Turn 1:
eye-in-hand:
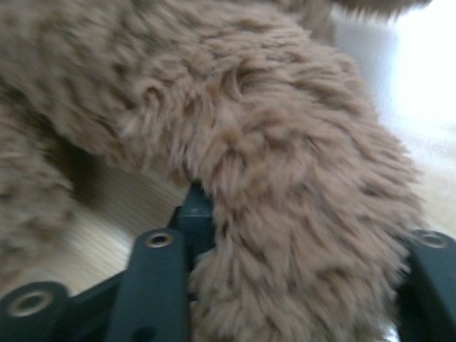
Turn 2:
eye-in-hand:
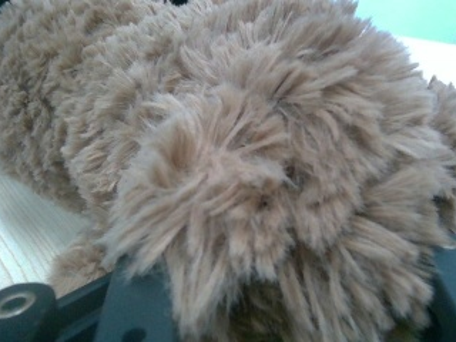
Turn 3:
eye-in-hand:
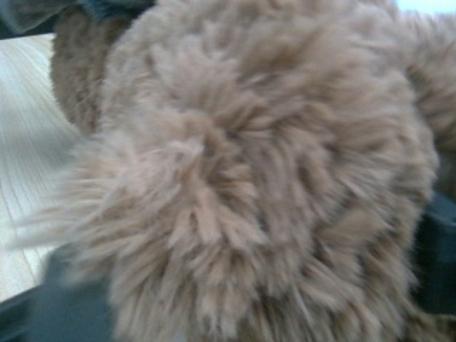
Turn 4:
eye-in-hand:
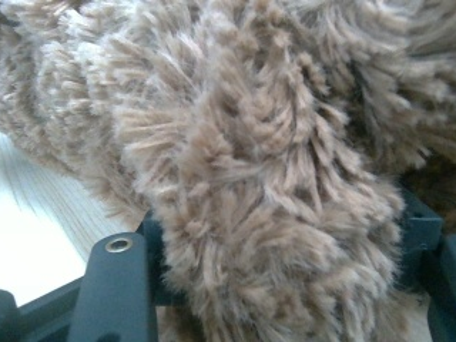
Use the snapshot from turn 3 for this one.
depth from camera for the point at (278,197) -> 2.6 inches
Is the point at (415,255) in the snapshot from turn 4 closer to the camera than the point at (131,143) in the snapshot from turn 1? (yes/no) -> yes
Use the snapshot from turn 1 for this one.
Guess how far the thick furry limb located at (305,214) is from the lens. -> 2.8 inches
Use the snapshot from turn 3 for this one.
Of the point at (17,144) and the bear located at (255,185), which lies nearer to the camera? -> the bear located at (255,185)
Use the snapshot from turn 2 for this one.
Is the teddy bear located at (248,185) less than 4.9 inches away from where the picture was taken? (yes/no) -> yes
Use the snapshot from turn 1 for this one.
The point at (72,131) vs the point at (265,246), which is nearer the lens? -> the point at (265,246)
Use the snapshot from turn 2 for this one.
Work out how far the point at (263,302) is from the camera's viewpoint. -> 2.5 inches
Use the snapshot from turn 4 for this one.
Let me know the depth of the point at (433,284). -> 2.7 inches
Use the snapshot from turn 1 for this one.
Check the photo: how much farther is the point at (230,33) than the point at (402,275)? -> 1.0 inches
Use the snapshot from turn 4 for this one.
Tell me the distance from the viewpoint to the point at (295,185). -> 2.7 inches
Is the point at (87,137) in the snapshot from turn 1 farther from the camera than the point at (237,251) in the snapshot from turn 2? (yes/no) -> yes
